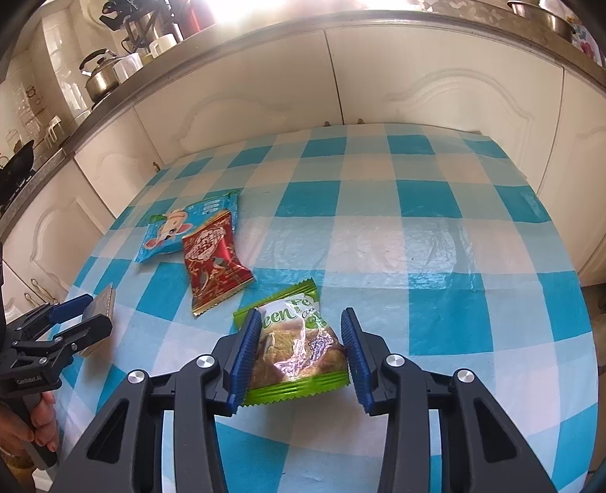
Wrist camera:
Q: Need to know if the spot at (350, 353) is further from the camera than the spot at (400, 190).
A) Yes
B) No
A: B)
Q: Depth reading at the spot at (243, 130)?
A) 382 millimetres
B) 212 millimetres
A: A)
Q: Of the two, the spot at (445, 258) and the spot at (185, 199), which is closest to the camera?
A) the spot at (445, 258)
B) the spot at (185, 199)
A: A)
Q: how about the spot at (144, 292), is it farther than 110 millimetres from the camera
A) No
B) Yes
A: B)
